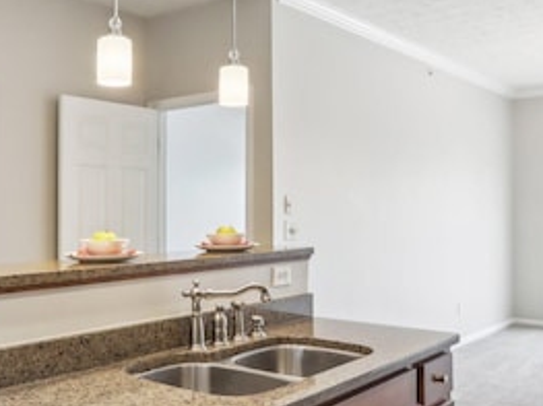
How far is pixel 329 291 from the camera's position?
172 inches

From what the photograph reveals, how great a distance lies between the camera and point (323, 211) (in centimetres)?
434

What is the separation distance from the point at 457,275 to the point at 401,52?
221cm

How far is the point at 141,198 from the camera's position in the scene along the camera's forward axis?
428 centimetres

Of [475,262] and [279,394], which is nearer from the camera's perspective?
[279,394]

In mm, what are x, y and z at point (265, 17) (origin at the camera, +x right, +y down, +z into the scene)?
(-50, -1128, 3912)

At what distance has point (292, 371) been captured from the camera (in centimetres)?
229

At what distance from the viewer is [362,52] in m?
4.84

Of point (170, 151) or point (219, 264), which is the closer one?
point (219, 264)

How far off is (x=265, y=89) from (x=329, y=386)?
2.47m

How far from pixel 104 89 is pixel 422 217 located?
9.59 feet

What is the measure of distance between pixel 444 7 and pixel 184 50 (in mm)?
1769

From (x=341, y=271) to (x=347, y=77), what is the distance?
4.51 feet

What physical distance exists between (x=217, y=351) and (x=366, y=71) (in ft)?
10.8

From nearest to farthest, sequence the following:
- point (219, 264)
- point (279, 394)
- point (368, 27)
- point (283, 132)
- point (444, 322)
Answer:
point (279, 394) → point (219, 264) → point (283, 132) → point (368, 27) → point (444, 322)

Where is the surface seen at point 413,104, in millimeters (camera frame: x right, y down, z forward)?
(1172, -833, 5554)

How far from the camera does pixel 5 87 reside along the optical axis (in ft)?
11.8

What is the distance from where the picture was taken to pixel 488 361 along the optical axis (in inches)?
227

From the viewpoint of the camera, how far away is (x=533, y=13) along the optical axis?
15.3 feet

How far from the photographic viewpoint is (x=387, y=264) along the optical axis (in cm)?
506

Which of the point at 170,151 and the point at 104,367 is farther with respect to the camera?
the point at 170,151

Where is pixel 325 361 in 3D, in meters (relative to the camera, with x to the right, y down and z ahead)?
(0.18, 0.55, 2.25)

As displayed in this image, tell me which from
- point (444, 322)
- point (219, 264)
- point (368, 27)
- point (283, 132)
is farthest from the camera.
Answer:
point (444, 322)
